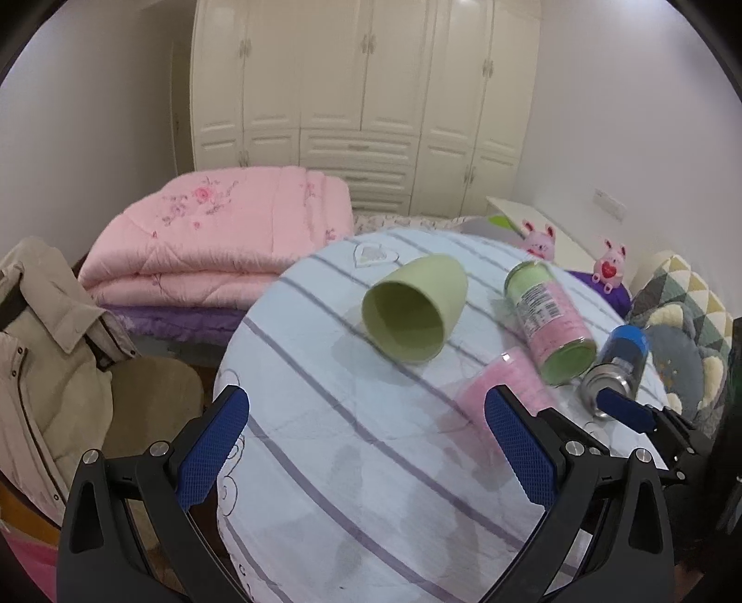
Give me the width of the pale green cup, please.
Approx. 2.6in
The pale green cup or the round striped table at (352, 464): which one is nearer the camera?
The round striped table
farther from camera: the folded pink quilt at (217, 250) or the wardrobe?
The wardrobe
